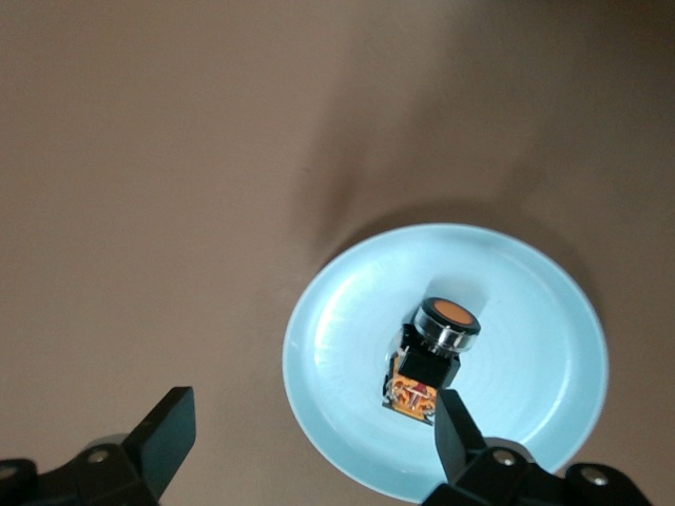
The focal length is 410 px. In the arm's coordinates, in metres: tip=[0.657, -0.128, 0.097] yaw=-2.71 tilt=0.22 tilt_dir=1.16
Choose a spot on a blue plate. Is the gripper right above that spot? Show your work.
Blue plate: at (338, 349)
Where the gripper would land: (347, 325)
Error right in the image ≈ -0.007 m
Error up in the image ≈ -0.017 m
Image right, in the arm's axes = (cos(yaw), sin(yaw)) = (cos(-2.71), sin(-2.71)) = (-0.908, -0.418)
Image up, in the arm's axes = (-sin(yaw), cos(yaw)) = (0.418, -0.908)
Move = error right × image right + error up × image up = -0.007 × (-0.908, -0.418) + (-0.017) × (0.418, -0.908) = (-0.001, 0.018) m
New position = tip + move = (0.657, -0.128) + (-0.001, 0.018) = (0.656, -0.110) m
Length of the move = √((-0.001)² + 0.018²) = 0.018 m
Lined up (within 0.02 m)? 0.018 < 0.02, so yes
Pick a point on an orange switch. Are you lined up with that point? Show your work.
Orange switch: at (431, 357)
Where the gripper would land: (347, 325)
Error right in the image ≈ 0.049 m
Error up in the image ≈ -0.007 m
Image right, in the arm's axes = (cos(yaw), sin(yaw)) = (cos(-2.71), sin(-2.71)) = (-0.908, -0.418)
Image up, in the arm's axes = (-sin(yaw), cos(yaw)) = (0.418, -0.908)
Move = error right × image right + error up × image up = 0.049 × (-0.908, -0.418) + (-0.007) × (0.418, -0.908) = (-0.047, -0.014) m
New position = tip + move = (0.657, -0.128) + (-0.047, -0.014) = (0.610, -0.142) m
Length of the move = √((-0.047)² + (-0.014)²) = 0.049 m
Lined up (within 0.02 m)? 0.049 ≥ 0.02, so no
